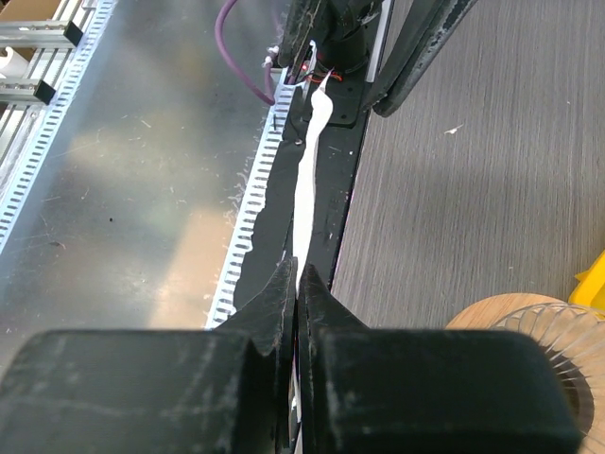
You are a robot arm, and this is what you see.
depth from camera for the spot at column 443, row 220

The spot at column 443, row 220 appears at a camera distance of 15.7 inches.

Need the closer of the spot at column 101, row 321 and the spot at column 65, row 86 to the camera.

Comparing the spot at column 101, row 321 and the spot at column 65, row 86, the smaller distance from the camera belongs to the spot at column 101, row 321.

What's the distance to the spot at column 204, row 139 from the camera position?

In camera coordinates, the spot at column 204, row 139 has a depth of 19.6 inches.

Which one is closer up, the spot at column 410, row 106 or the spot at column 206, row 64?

Out of the spot at column 410, row 106 and the spot at column 206, row 64, closest to the camera is the spot at column 410, row 106.

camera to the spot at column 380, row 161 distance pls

By my estimate, the spot at column 380, row 161 is 17.1 inches from the camera.

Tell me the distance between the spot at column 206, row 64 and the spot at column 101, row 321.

Measured point to point, the spot at column 206, row 64 and the spot at column 101, row 321 are 14.9 inches apart.

